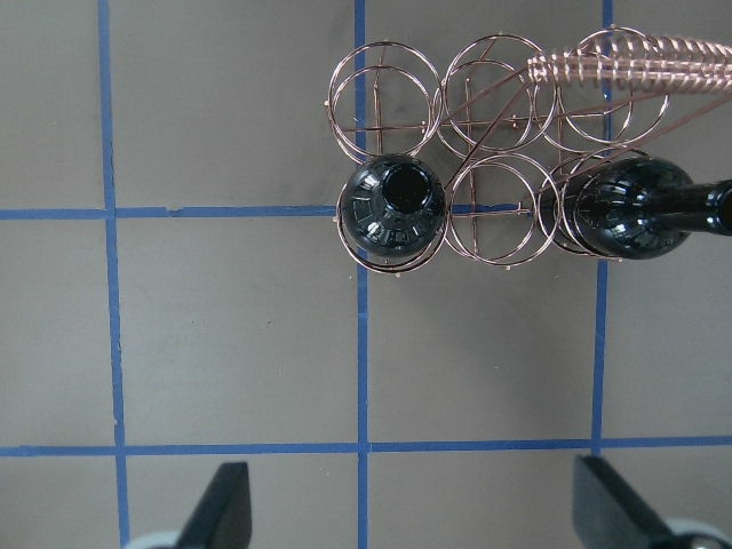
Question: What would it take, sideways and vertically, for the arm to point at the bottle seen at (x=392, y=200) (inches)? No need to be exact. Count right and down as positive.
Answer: (0, -3)

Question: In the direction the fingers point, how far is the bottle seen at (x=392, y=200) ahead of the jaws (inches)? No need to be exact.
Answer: 4

